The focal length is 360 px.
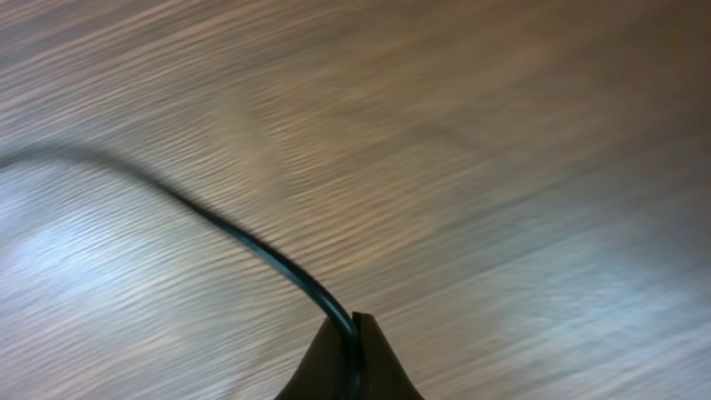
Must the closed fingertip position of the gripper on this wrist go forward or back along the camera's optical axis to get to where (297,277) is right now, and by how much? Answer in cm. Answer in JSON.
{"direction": "forward", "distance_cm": 8.1}

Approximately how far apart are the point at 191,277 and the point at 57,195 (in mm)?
71

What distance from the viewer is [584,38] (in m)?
0.171

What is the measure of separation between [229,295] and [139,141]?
0.272 ft

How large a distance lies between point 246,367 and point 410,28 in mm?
182

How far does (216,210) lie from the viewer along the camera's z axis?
0.556 feet

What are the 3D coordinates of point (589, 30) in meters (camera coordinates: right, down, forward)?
(0.114, -0.081, 0.171)

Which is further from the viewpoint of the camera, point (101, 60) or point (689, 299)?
point (689, 299)

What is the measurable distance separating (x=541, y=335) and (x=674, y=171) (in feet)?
0.353

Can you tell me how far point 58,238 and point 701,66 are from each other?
0.320m

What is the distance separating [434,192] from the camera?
175 millimetres

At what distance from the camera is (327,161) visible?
0.170 metres

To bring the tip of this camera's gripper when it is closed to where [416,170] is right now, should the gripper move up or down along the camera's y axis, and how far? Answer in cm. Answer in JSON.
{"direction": "up", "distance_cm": 4.9}

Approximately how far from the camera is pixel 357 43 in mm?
165

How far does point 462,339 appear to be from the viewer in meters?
0.186

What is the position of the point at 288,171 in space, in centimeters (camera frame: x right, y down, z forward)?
(-3.0, -1.3, 16.9)

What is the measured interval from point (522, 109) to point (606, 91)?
4.3 cm

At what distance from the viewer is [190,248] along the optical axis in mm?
171

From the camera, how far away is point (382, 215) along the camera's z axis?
0.175 m

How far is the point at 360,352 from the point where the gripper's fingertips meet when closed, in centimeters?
2.4

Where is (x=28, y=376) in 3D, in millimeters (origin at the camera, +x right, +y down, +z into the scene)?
(-157, 86, 173)

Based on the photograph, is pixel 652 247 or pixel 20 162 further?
pixel 652 247

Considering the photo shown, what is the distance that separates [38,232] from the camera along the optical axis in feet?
0.542

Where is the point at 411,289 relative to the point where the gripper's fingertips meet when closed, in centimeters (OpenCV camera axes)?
(3.0, 1.0, 8.6)
